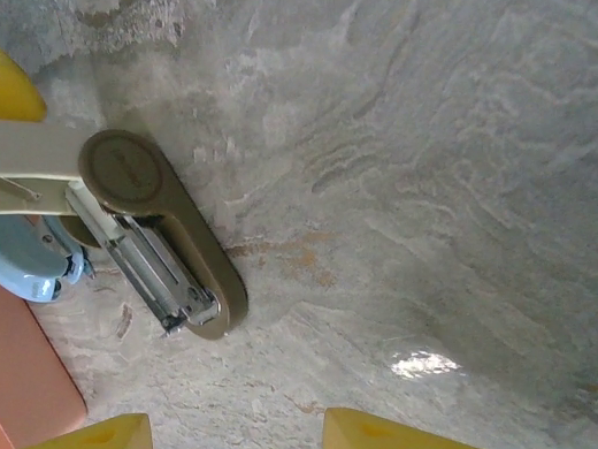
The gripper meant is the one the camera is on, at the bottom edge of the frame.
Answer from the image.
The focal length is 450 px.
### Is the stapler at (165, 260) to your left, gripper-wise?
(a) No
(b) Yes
b

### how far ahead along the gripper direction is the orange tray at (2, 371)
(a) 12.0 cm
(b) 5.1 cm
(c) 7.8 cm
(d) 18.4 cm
a

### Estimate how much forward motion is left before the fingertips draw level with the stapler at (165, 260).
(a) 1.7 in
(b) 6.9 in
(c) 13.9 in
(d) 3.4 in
a

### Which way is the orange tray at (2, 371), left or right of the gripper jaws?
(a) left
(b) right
a

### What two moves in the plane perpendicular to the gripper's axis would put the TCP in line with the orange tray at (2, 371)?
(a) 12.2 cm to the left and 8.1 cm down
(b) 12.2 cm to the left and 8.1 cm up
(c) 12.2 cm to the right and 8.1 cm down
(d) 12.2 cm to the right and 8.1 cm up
a

